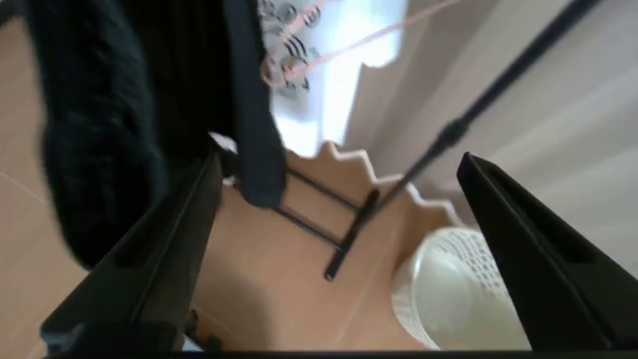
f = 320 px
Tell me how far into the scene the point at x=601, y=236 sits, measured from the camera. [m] 0.904 metres
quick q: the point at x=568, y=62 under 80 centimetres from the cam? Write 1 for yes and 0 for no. 1
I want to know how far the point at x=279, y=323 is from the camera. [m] 1.132 metres
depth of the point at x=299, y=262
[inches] 48.1 inches
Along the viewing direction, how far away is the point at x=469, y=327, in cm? 115.5 centimetres
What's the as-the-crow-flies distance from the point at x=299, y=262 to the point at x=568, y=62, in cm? 97.3 centimetres
